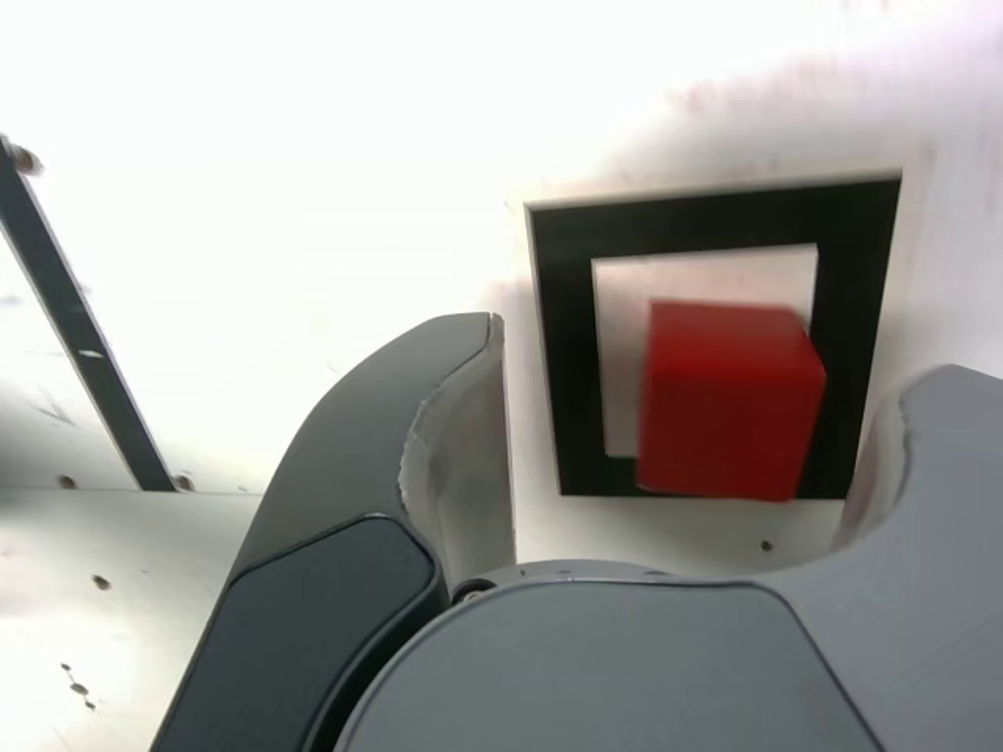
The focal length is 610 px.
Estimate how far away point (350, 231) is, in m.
0.191
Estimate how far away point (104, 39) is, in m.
0.178
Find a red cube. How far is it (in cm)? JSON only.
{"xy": [732, 387], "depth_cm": 14.8}
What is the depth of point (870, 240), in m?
0.163
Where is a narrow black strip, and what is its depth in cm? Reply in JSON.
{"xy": [36, 249], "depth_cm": 22.0}
